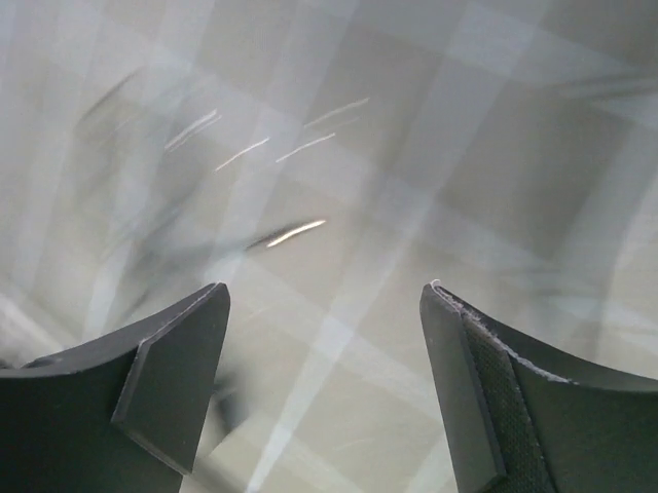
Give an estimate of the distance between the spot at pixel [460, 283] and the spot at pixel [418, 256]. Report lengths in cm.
roughly 3.1 centimetres
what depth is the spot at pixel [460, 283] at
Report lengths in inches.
I'd estimate 10.1 inches.
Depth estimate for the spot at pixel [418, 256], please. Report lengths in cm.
About 26.4 centimetres.
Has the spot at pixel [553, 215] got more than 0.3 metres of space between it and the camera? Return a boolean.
False
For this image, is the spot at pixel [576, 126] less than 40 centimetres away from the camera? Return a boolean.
True
